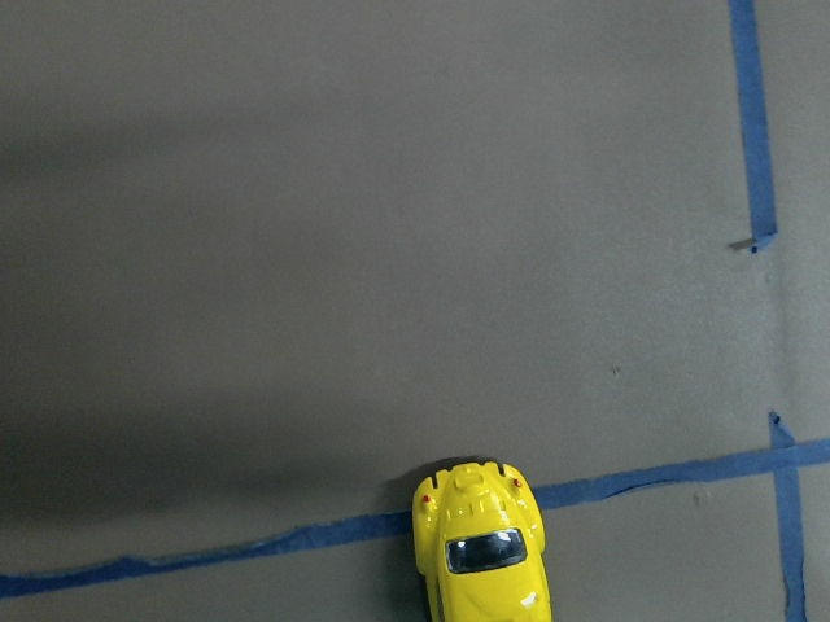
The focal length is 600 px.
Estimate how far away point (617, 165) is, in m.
0.22
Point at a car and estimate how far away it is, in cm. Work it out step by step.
Pixel: (476, 517)
Edge pixels: (416, 550), (545, 539)
Span in the image = √((545 - 416)² + (550 - 539)²) = 129 px
True span ≈ 4.4 cm
Depth = focal length × true span / span in the image = 600 × 4.4 / 129 = 20.5 cm
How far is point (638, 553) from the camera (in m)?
0.23
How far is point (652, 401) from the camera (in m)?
0.23
